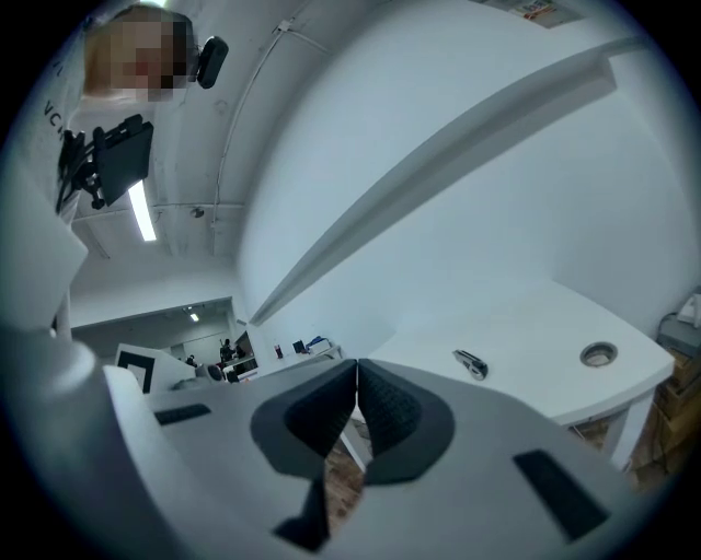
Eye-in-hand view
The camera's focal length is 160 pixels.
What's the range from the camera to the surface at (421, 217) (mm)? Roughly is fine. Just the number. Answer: 728
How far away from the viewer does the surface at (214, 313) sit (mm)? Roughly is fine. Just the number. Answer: 4327
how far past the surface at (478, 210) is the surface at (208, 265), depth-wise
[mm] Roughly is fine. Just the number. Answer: 2152
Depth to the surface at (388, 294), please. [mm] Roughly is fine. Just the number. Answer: 905
